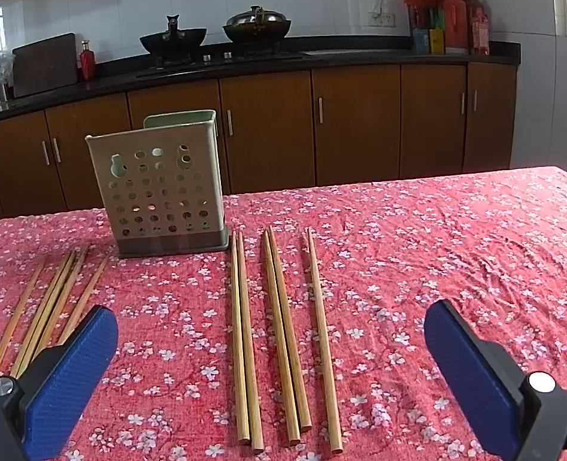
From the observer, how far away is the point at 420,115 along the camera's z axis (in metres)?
1.571

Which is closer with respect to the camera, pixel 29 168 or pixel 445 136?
pixel 29 168

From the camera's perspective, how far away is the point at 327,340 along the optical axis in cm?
26.9

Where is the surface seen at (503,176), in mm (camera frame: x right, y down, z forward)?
(381, -85, 555)

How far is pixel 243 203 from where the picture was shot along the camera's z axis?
50.7 centimetres

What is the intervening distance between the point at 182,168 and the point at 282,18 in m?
1.425

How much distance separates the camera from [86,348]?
88mm

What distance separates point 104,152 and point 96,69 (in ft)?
5.770

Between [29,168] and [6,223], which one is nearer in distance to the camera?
[6,223]

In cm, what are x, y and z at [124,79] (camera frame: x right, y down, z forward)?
(-67.7, -63.4, 137.5)

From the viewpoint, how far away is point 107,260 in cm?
38.9

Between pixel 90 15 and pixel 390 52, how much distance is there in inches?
62.60

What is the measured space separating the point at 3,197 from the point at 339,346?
1759 millimetres

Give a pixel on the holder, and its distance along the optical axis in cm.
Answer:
(165, 186), 35.9 cm

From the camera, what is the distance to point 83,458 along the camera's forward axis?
176 millimetres

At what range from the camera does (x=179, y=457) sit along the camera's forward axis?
187 millimetres

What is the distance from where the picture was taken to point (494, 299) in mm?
292

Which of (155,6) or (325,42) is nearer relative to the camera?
(155,6)
